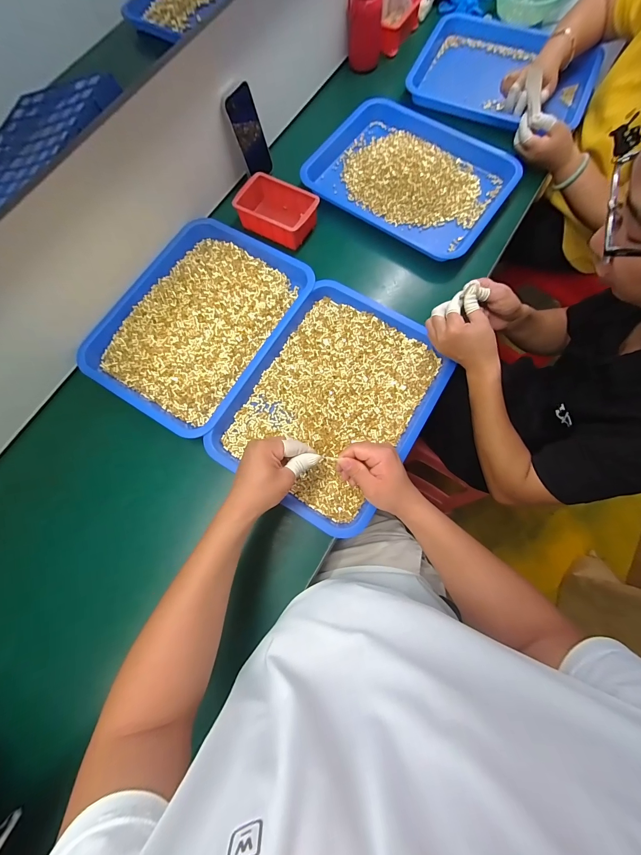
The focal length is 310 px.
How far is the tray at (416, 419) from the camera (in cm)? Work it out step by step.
Opposite edges: (407, 317), (285, 506)
True span ≈ 38.9 cm
Span in the image = √((407 − 285)² + (506 − 317)²) = 225 px
Distance from the camera = focal length × true span / span in the image = 310 × 38.9 / 225 = 53.6 cm
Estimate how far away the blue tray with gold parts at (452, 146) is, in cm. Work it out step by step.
Opposite edges: (334, 132), (492, 218)
True span ≈ 37.8 cm
Span in the image = √((492 − 334)² + (218 − 132)²) = 180 px
Distance from the camera = focal length × true span / span in the image = 310 × 37.8 / 180 = 65.1 cm
